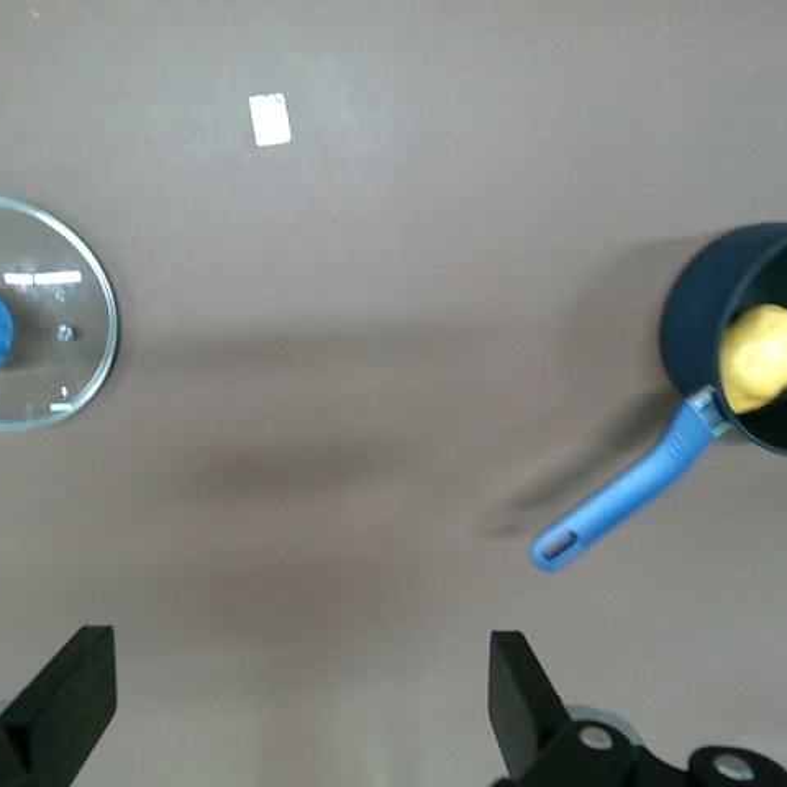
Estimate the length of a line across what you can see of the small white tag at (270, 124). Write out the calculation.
Actual size ≈ 3.4 cm
Opposite edges: (265, 93), (274, 145)
Size in the image = √((274 - 265)² + (145 - 93)²) = 53 px
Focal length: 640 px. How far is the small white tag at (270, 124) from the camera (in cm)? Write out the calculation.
Depth = focal length · actual size / size in the image = 640 · 3.4 / 53 = 41.1 cm
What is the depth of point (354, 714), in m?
0.59
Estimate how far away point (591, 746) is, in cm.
10.1
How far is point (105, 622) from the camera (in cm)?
54.0
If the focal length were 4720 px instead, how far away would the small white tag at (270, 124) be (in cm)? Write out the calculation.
Depth = focal length · actual size / size in the image = 4720 · 3.4 / 53 = 302.8 cm
